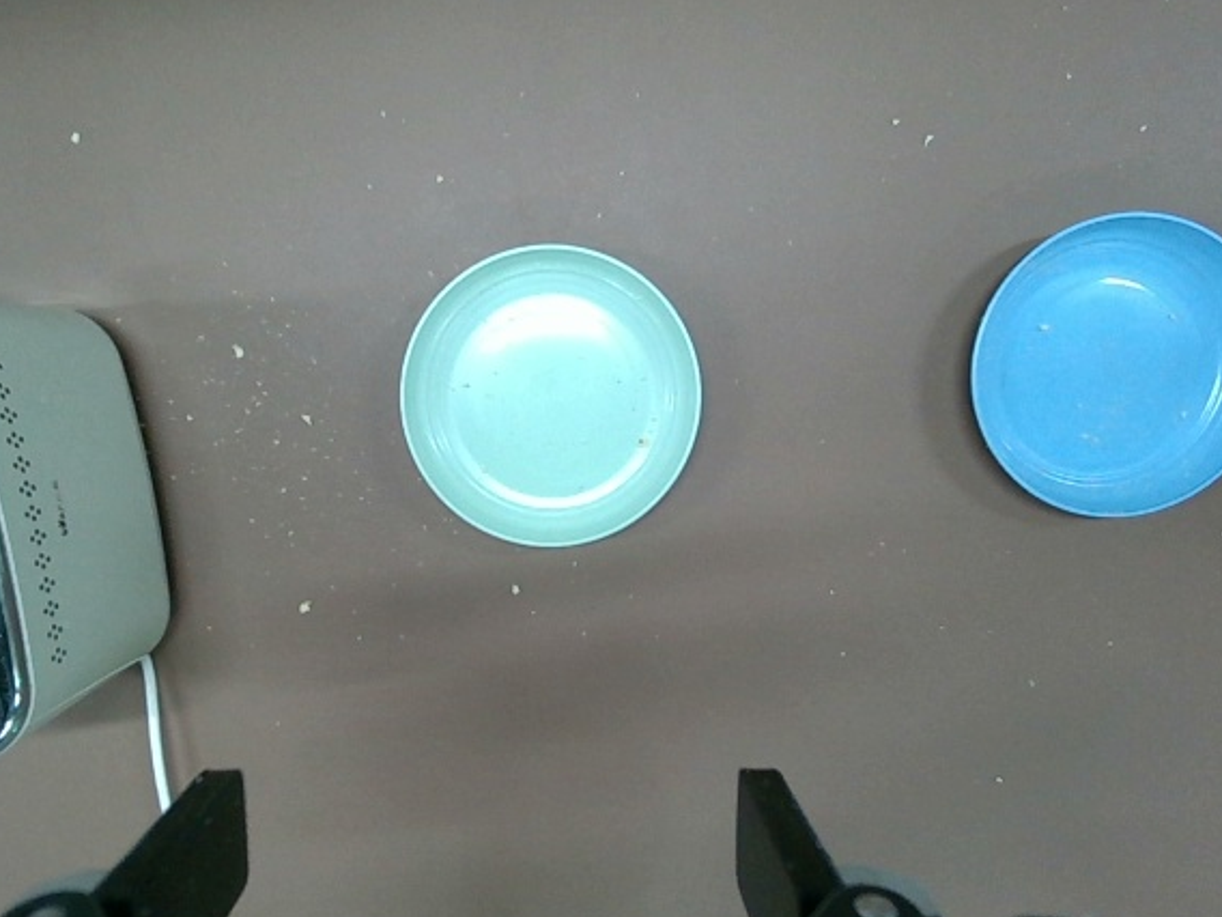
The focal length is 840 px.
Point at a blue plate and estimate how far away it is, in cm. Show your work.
Position in the image: (1102, 345)
Opposite edges: (1100, 218), (1100, 515)
Span in pixels = 515 - 218 = 297 px
Actual span ~ 19.6 cm
Distance from the camera = focal length * actual span / span in pixels = 840 * 19.6 / 297 = 55.4 cm
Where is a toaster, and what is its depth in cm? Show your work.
Position in the image: (3, 403)
Opposite edges: (10, 304), (10, 743)
Span in pixels = 743 - 304 = 439 px
Actual span ~ 24.2 cm
Distance from the camera = focal length * actual span / span in pixels = 840 * 24.2 / 439 = 46.3 cm
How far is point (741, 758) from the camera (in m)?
0.60
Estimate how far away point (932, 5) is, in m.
0.53
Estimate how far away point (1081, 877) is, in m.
0.61
